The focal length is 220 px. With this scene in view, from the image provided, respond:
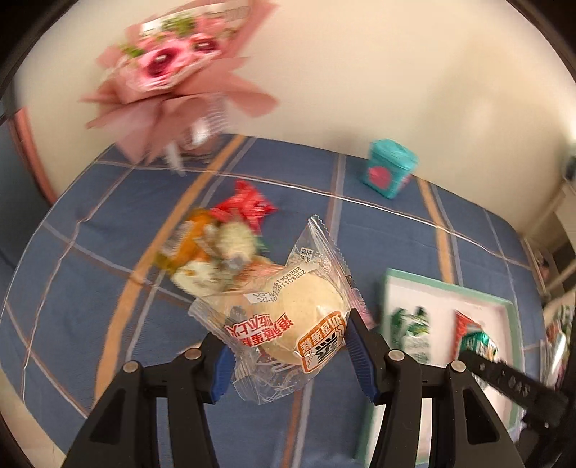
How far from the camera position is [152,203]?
304 millimetres

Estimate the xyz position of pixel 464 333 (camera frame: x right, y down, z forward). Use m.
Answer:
(0.246, 0.114, 0.229)

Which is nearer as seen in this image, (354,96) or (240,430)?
(240,430)

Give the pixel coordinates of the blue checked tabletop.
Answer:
(90, 259)

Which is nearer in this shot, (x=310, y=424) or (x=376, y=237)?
(x=310, y=424)

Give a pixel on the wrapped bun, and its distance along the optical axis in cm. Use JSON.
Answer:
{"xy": [288, 320], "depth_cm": 9.5}

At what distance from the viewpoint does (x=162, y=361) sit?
18.5cm

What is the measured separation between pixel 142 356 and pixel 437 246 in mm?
452

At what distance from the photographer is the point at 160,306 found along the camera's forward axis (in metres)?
0.218

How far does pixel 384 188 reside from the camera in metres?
0.363

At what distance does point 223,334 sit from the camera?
8.8cm

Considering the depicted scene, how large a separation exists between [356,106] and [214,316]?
44.7cm

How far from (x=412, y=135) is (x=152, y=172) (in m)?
0.536

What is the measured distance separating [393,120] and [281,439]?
21.24 inches

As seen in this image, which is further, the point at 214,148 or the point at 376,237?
the point at 214,148

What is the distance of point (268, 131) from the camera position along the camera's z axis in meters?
0.434

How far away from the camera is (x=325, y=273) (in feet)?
0.386

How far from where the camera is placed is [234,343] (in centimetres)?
8.9

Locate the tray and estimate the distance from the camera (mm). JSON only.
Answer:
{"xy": [446, 288], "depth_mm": 253}

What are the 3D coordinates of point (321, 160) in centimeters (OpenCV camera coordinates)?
(6.0, -18.7, 41.4)
